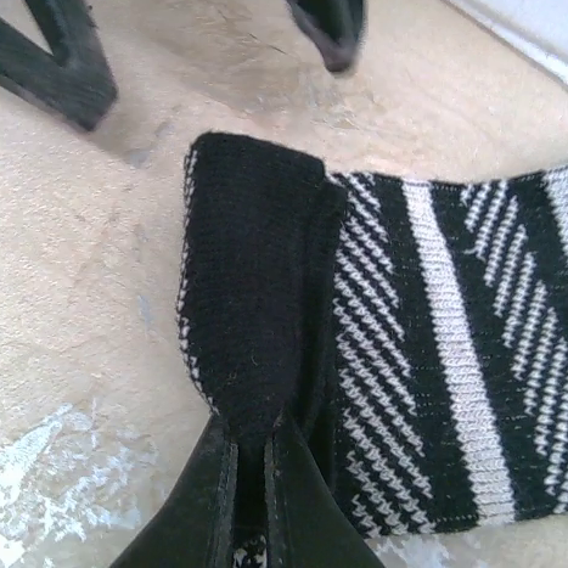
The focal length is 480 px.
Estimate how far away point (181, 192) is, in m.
0.128
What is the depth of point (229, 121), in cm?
14.0
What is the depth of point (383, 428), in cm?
9.7
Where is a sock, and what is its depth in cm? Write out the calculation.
Location: (483, 331)
Endpoints: (407, 178), (407, 532)
Span in the image = 532 − 178 = 354 px
Real span ≈ 8.2 cm
Depth = focal length × real span ÷ span in the image = 480 × 8.2 ÷ 354 = 11.1 cm
